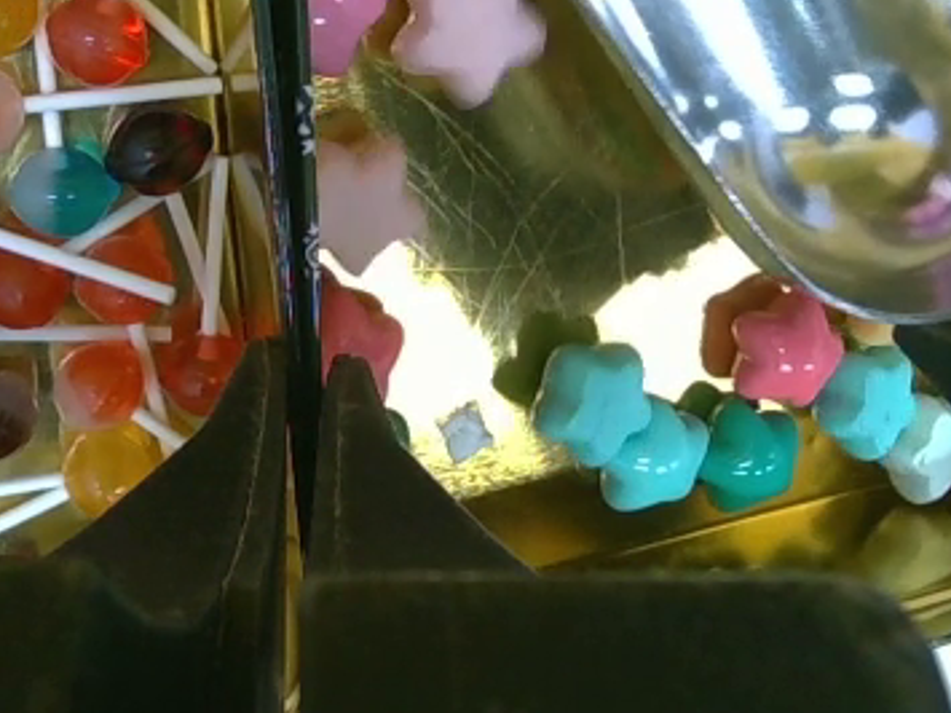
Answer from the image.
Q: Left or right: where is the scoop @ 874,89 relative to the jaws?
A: right
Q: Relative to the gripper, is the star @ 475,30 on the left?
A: no
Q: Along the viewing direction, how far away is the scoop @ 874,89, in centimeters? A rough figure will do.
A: about 17 centimetres
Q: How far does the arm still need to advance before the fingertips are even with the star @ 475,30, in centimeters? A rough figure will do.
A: about 6 centimetres
